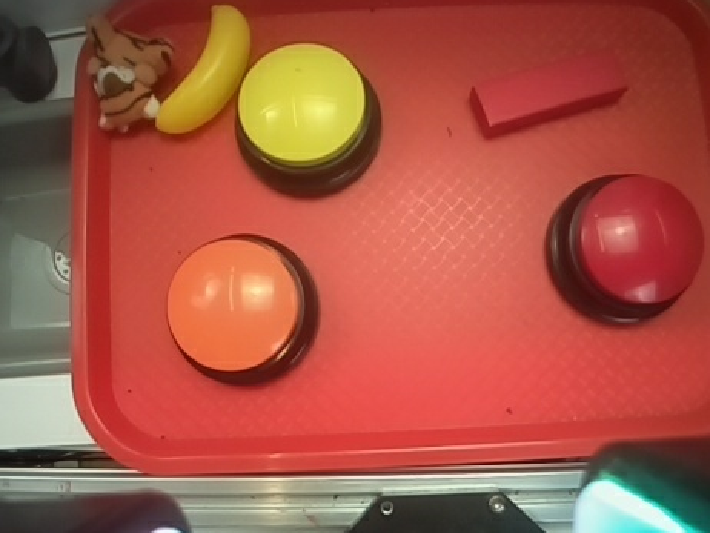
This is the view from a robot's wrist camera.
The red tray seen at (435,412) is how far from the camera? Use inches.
11.9 inches
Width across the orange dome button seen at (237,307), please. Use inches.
2.9 inches
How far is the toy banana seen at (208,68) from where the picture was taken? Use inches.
11.8 inches
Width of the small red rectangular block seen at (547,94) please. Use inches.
1.3 inches
